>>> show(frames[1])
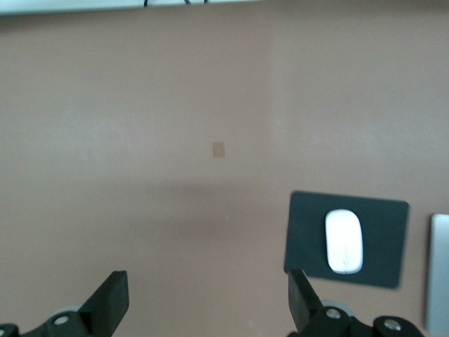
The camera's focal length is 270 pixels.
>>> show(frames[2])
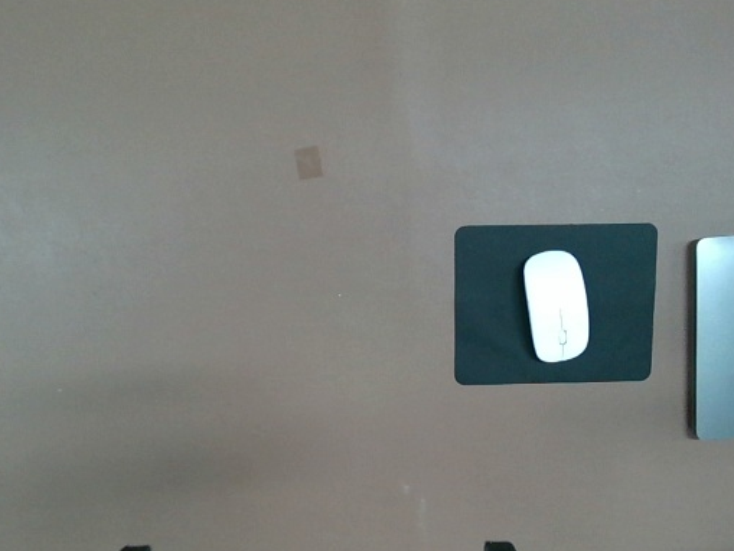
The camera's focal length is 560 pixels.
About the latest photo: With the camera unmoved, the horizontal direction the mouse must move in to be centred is left.
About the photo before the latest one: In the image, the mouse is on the right.
